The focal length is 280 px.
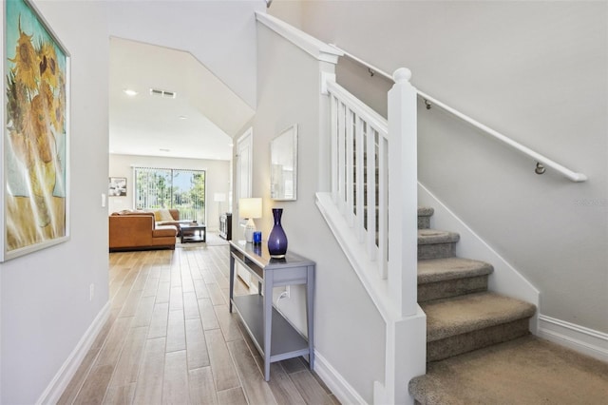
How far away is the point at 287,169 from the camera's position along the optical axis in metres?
2.42

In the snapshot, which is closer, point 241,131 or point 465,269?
point 465,269

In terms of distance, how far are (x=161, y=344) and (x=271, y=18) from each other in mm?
3069

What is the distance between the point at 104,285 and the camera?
2693mm

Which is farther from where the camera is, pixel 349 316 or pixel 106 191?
pixel 106 191

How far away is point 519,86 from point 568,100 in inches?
11.5

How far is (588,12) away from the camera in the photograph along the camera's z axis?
1462 mm

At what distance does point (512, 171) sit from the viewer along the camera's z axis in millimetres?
1813

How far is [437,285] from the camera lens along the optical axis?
1.76 meters

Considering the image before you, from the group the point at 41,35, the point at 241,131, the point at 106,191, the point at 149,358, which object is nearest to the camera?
the point at 41,35

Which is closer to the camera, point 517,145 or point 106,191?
point 517,145

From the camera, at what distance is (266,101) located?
2.87m

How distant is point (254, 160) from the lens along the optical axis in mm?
3363

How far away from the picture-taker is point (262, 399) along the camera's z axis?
1.61 meters

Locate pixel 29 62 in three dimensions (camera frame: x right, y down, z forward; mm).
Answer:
(-1312, -671, 1357)

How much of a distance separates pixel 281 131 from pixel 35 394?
7.35 ft

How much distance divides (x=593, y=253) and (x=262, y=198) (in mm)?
2555

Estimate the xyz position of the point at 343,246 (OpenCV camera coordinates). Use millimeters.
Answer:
(226, 253, 1625)

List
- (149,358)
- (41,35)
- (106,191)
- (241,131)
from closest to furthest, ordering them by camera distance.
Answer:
(41,35) → (149,358) → (106,191) → (241,131)

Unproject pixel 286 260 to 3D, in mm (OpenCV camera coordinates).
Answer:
(-126, 412, 2033)

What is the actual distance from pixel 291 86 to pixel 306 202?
98 centimetres

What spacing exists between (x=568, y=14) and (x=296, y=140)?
1.73 meters

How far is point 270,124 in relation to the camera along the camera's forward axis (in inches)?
111
